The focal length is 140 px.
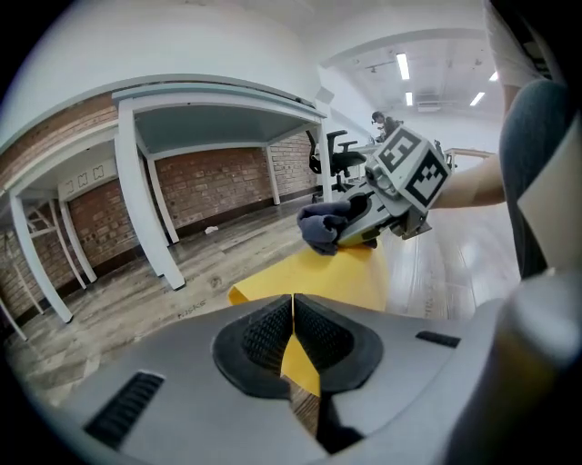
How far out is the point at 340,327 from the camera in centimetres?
6.1

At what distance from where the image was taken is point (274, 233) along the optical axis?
32.15 inches

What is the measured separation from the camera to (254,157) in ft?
4.475

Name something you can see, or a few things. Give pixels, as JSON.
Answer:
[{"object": "yellow bin", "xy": [327, 278]}]

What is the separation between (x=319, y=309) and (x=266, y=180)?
1606mm

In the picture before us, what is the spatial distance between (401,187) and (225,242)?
877 millimetres

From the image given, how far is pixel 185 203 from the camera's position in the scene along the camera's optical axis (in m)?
0.986

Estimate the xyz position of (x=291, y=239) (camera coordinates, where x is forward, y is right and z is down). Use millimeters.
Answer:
(716, -1, 56)

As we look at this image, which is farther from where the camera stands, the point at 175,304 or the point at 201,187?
the point at 201,187

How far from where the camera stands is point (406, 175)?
11.0 centimetres

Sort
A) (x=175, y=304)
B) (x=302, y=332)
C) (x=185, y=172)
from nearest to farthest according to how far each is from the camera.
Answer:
(x=302, y=332) < (x=175, y=304) < (x=185, y=172)

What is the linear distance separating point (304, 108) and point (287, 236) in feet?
2.618

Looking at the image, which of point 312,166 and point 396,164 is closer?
point 396,164

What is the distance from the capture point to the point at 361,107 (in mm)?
2827

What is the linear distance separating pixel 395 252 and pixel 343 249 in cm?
41.2

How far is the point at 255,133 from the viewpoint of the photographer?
3.211 feet

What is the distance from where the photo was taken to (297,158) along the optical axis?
1818 mm

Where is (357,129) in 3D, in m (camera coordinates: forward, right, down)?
(2.833, 1.665, -2.503)
